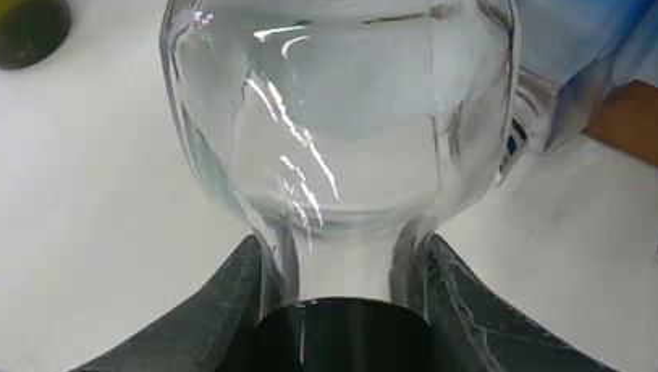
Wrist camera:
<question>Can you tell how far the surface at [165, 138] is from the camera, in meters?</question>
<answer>0.42 m.</answer>
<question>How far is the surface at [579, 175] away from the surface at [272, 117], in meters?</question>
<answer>0.26 m.</answer>
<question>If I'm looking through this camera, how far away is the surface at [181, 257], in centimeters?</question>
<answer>38 cm.</answer>
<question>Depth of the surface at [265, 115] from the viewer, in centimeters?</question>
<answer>13 cm.</answer>
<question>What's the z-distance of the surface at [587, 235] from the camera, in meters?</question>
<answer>0.33 m.</answer>
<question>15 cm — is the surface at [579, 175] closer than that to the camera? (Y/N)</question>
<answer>N.</answer>
